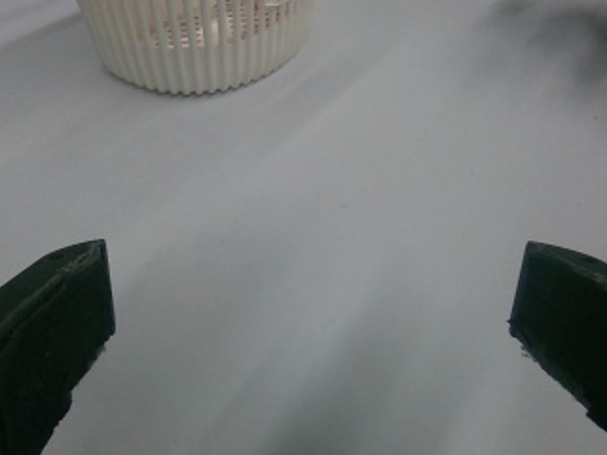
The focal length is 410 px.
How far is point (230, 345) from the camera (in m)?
0.154
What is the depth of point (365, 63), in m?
0.273
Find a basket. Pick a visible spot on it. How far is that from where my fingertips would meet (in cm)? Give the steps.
Where the fingertips would meet: pixel (310, 255), depth ≈ 11.4 cm
Basket: pixel (181, 46), depth ≈ 21.0 cm
Forward = object depth − fingertip depth = 21.0 − 11.4 = 9.6 cm
Right of the fingertips ≈ -5.8 cm
Down from the fingertips ≈ -10.0 cm
Straight-line distance = √(forward² + right² + down²) = √(9.6² + (-5.8)² + (-10.0)²) = 15.0 cm
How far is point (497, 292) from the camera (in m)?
0.171
